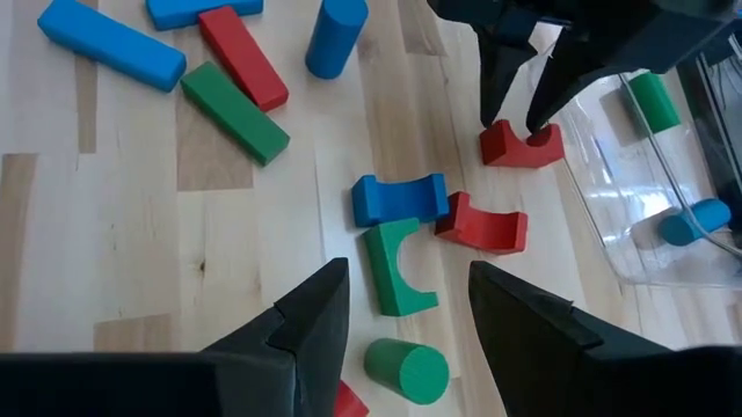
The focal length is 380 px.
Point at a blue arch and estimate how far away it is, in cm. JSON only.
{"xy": [399, 198], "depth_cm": 27.1}
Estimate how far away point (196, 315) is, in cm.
22.1
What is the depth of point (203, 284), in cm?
22.6
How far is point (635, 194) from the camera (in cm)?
37.3
